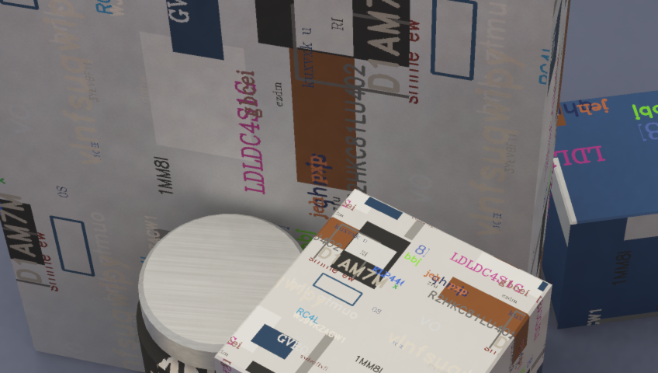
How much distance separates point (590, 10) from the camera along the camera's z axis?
88.6cm

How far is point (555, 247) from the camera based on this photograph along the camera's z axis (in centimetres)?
74.3

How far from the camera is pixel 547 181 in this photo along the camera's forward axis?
25.96 inches

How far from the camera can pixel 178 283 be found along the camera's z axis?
62.4 cm

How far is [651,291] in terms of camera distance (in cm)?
74.9

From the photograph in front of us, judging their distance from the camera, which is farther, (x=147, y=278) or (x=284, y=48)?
(x=147, y=278)

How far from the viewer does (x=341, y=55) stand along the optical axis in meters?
0.574

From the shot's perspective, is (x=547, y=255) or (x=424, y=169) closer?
(x=424, y=169)

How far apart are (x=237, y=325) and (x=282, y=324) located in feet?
0.323

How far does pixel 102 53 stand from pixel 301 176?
8.3 centimetres

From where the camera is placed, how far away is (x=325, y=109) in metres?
0.596

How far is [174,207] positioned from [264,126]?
0.066 meters

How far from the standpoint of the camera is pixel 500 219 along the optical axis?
0.617 m

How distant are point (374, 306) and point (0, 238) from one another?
0.327m

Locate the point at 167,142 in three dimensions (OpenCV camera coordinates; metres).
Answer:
(-0.058, -0.016, 0.630)

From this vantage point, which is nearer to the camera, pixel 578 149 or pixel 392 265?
pixel 392 265

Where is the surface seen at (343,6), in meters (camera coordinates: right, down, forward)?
(0.005, -0.056, 0.557)
